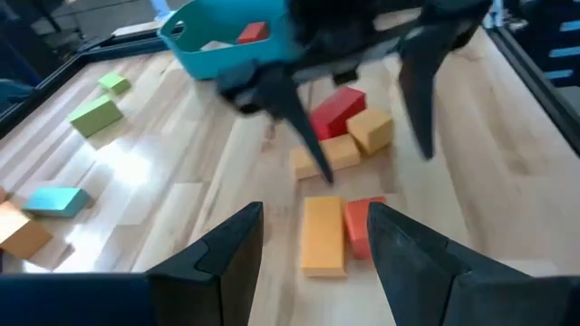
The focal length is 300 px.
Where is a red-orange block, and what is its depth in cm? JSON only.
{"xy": [256, 32], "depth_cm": 45.6}
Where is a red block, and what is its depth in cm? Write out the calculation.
Location: (357, 207)
Opposite edges: (352, 251), (366, 198)
Size in pixels = √((366 - 352)² + (251 - 198)²) = 55 px
True size ≈ 3.9 cm
Depth = focal length · true size / size in pixels = 300 · 3.9 / 55 = 21.3 cm
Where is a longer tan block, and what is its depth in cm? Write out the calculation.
Location: (323, 229)
Opposite edges: (323, 196), (323, 276)
Size in pixels = 276 - 196 = 80 px
True size ≈ 6.1 cm
Depth = focal length · true size / size in pixels = 300 · 6.1 / 80 = 22.9 cm
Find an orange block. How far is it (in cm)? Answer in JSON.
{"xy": [24, 235], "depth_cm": 27.3}
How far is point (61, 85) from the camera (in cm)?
56.3
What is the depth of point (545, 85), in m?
0.29
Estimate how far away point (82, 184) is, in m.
0.34
